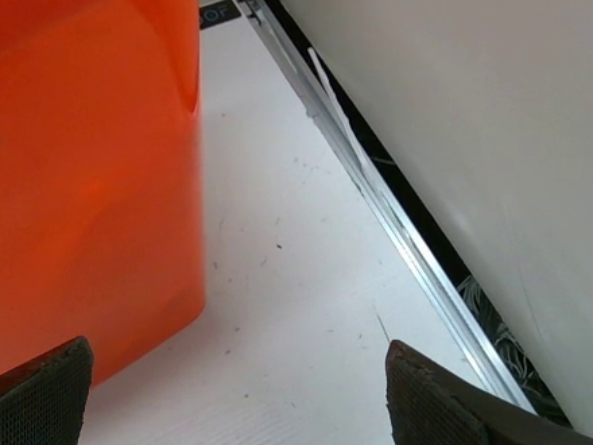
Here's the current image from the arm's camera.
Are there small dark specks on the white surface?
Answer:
Yes, small dark specks are scattered over the white surface.
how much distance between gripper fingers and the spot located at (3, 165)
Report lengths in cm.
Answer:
10.0 cm.
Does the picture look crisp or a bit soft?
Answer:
It looks a bit soft and grainy, without much fine detail.
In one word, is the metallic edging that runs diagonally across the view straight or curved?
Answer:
Straight
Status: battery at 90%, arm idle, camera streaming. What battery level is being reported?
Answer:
90%
